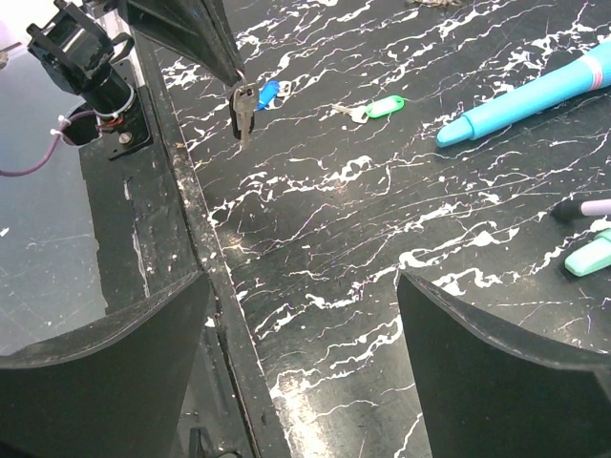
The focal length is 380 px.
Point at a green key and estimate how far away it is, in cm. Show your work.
Pixel: (391, 104)
Edges: (367, 113), (403, 100)
Span in pixels = √((403 - 367)² + (113 - 100)²) = 38 px
Actual span ≈ 4.8 cm
Distance from the camera = focal length · actual span / span in pixels = 380 · 4.8 / 38 = 48.0 cm
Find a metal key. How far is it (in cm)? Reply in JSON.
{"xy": [357, 114], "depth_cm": 47.0}
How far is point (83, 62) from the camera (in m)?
0.461
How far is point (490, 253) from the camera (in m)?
0.366
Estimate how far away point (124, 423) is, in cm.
8.3
